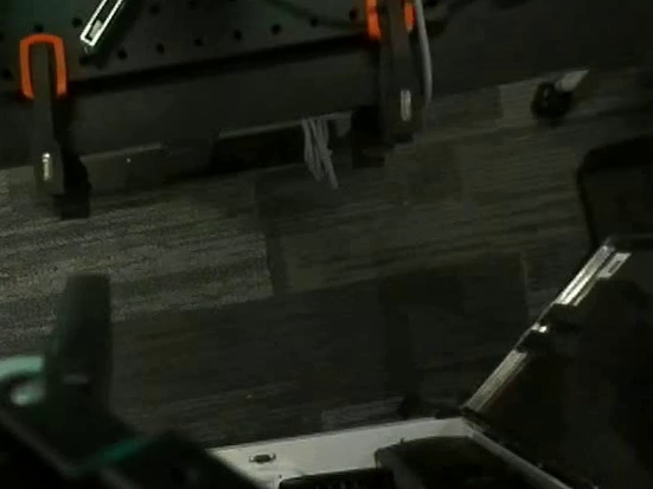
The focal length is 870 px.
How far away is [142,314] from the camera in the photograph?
175.0 centimetres

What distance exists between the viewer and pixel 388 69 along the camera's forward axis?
525 mm

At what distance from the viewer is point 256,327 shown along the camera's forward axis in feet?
5.863

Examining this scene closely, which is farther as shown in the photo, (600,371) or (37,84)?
(37,84)

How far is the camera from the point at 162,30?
1.689 feet

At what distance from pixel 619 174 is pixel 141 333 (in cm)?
96.8

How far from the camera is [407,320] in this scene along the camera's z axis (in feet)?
6.007

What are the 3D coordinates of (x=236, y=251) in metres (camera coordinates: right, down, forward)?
(-0.187, 0.014, 1.780)

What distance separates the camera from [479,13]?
1.832ft

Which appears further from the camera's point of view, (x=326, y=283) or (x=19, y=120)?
(x=326, y=283)

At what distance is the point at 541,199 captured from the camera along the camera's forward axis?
6.137 ft

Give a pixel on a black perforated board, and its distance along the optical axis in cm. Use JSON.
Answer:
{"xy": [193, 24], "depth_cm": 51.7}

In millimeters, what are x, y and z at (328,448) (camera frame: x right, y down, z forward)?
(1, 383, 1644)

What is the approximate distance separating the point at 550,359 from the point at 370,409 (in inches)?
16.05

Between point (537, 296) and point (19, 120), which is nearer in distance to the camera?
point (19, 120)

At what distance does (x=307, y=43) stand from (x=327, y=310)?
1.308 meters

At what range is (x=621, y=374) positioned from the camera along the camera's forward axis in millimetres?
156

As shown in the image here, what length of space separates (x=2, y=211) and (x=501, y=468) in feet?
3.460
